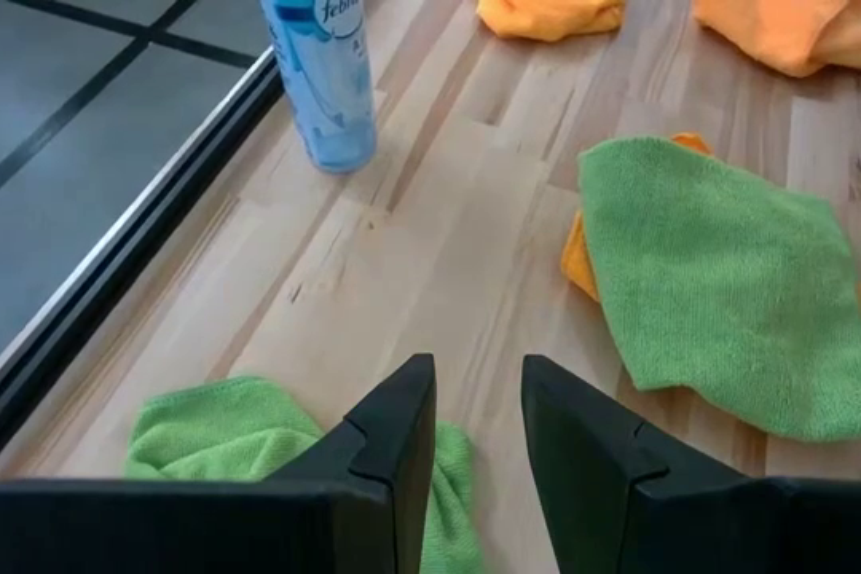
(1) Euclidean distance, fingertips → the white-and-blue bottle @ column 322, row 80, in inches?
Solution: I estimate 10.8 in.
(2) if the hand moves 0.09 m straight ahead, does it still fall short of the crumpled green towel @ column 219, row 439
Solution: Yes.
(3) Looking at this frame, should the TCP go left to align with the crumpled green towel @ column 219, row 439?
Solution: Yes.
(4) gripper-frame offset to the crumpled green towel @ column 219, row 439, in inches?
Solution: Shift 5.2 in to the left, 4.7 in down and 5.7 in forward.
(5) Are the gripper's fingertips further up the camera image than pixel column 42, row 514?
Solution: Yes.
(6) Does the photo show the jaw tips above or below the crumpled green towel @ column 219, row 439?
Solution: The jaw tips appear above the crumpled green towel @ column 219, row 439 in the photo.
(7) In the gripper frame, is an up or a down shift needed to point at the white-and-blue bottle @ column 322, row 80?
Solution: Move the gripper up.
